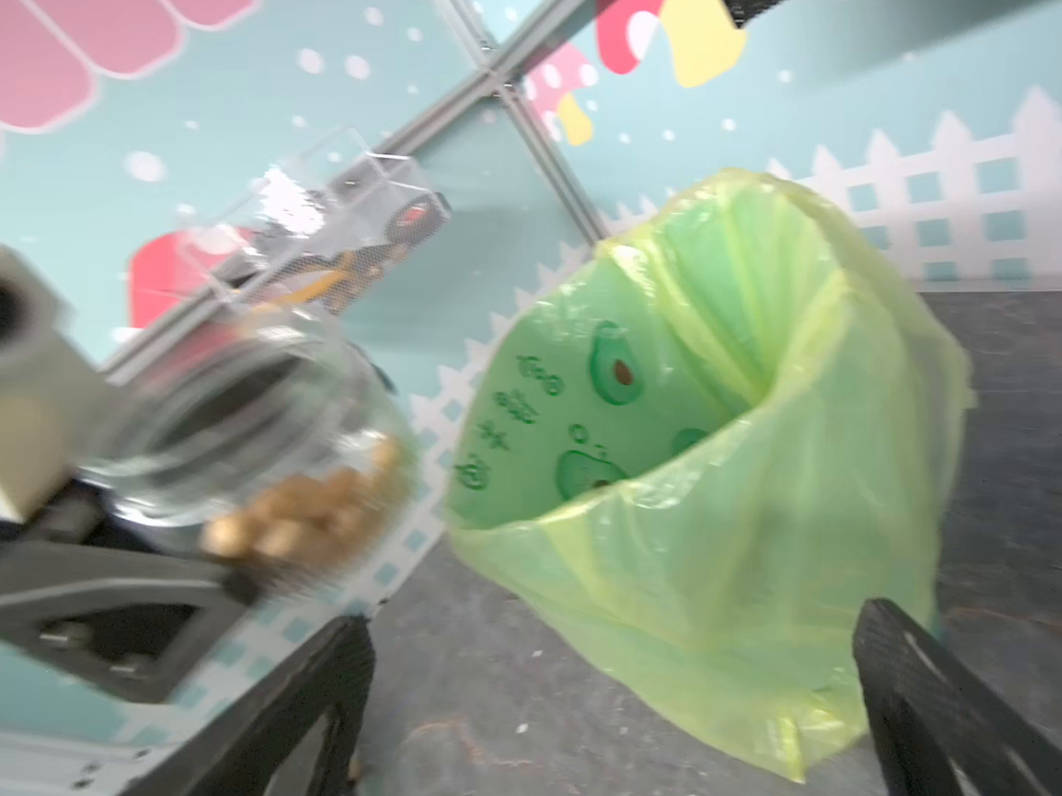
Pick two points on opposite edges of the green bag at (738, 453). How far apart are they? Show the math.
Physical size ≈ 28.2 cm
Edges: (535, 304), (934, 597)
Size in the image = √((934 − 535)² + (597 − 304)²) = 495 px
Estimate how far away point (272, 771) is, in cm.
7.1
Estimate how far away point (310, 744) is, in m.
0.083
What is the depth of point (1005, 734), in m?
0.063
